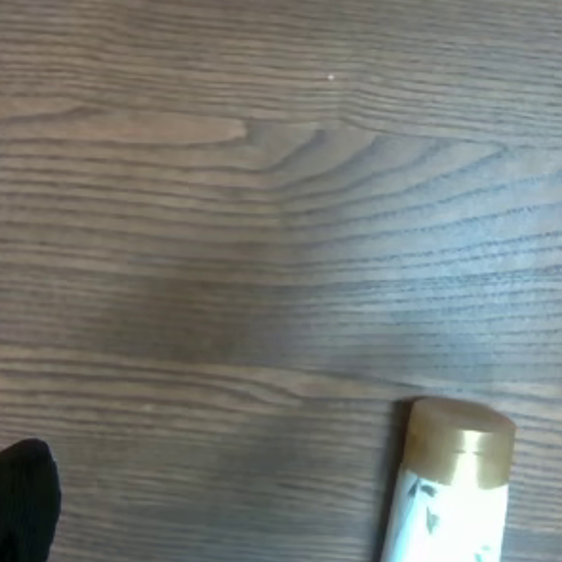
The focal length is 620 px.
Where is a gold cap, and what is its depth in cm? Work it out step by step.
Location: (458, 435)
Edges: (408, 435), (512, 452)
Size in pixels = √((512 - 408)² + (452 - 435)²) = 105 px
True size ≈ 4.5 cm
Distance from the camera = focal length × true size / size in pixels = 620 × 4.5 / 105 = 26.6 cm
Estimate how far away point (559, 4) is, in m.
0.321
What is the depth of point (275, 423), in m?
0.303
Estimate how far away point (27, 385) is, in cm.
30.0
